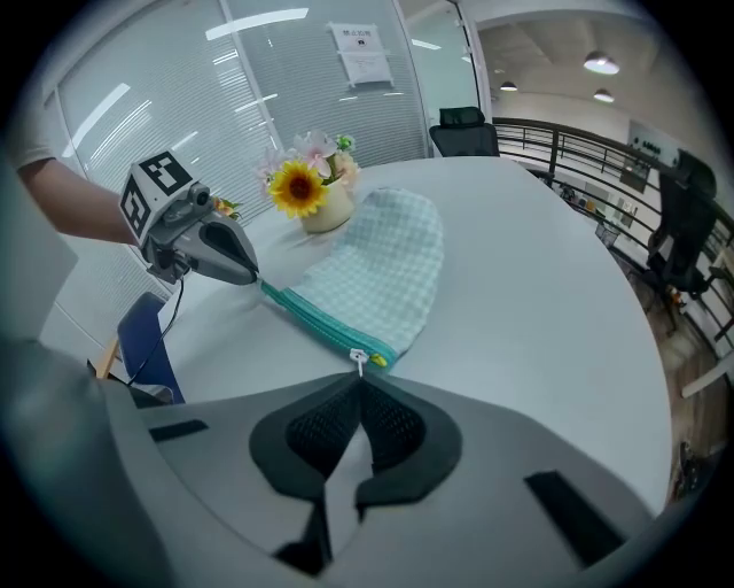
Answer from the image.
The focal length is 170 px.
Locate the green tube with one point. No green tube in view, so I can't say.
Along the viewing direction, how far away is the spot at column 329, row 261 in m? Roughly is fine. Approx. 0.20 metres.
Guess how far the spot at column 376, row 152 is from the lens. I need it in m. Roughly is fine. Approx. 0.99 metres.
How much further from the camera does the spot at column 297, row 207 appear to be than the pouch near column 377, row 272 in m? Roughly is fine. Approx. 0.09 metres.
